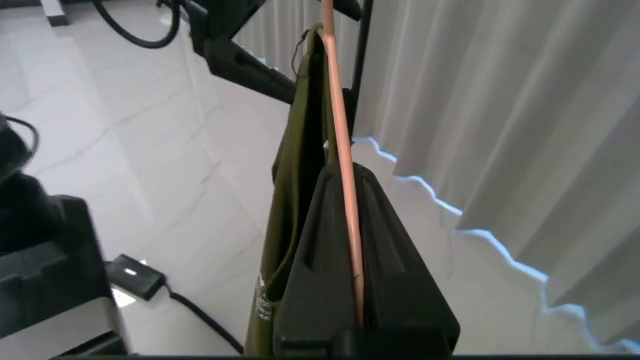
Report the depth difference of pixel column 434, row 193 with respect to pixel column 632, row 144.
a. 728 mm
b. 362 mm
a
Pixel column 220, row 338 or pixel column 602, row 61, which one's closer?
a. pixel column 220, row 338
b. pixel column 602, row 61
b
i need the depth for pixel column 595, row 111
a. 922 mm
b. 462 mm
a
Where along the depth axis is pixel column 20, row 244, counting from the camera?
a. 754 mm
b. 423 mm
b
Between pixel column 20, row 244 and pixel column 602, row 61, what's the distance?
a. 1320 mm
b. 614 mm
a
